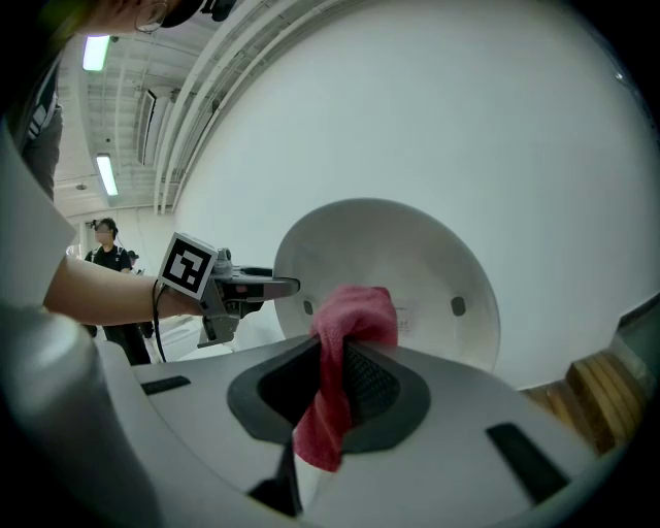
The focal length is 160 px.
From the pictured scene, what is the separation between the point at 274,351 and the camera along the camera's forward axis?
7.6 cm

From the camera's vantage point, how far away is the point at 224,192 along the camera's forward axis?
1.14 meters

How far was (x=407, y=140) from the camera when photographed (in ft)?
1.50

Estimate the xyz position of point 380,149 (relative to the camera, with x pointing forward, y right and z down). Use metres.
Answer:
(0.517, 0.191, -0.438)

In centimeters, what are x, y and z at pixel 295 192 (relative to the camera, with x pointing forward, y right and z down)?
(75.8, -18.4, -35.7)

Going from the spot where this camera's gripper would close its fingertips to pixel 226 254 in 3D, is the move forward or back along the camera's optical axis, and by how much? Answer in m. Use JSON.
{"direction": "forward", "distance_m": 0.116}

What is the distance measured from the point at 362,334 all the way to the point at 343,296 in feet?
0.10

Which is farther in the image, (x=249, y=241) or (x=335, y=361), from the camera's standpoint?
(x=249, y=241)

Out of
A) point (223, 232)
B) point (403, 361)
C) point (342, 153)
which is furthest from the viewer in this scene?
point (223, 232)

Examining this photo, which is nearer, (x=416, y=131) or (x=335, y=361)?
(x=335, y=361)

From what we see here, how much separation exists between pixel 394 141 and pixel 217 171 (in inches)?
61.88

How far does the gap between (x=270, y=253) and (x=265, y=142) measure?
2.368 feet

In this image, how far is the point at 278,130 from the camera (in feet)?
2.45

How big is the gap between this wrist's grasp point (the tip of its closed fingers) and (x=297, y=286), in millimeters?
146

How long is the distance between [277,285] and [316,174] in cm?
63.8

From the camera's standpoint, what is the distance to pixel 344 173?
60.8 centimetres

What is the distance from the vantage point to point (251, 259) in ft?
3.50

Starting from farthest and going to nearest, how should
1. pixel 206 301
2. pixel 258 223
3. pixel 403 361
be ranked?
pixel 258 223 > pixel 206 301 > pixel 403 361

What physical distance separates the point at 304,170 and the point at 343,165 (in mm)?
217

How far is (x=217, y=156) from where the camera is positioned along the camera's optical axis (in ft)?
3.84

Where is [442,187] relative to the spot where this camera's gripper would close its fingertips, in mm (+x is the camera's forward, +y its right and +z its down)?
(333, 393, -308)

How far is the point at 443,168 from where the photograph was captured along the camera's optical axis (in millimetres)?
422

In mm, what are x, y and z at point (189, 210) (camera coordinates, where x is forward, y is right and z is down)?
(1760, -2085, -738)

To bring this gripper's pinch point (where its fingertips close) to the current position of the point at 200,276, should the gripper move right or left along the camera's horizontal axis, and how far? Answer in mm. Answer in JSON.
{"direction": "left", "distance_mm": 153}

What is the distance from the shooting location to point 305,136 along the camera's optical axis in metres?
0.67

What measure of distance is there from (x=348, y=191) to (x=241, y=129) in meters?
1.15

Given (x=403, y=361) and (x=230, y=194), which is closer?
(x=403, y=361)
